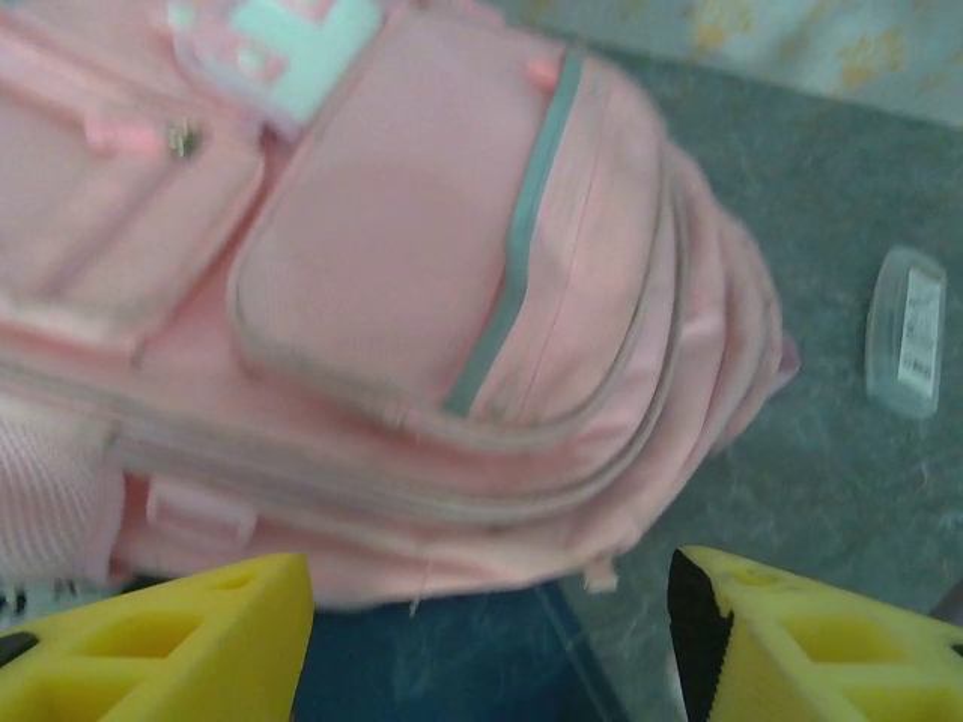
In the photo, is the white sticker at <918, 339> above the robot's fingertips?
Yes.
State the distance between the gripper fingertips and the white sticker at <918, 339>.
It measures 40.0 centimeters.
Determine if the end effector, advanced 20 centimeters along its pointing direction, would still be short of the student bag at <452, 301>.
No
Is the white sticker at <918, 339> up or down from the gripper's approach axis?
Move down.
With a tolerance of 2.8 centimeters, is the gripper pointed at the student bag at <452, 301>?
Yes
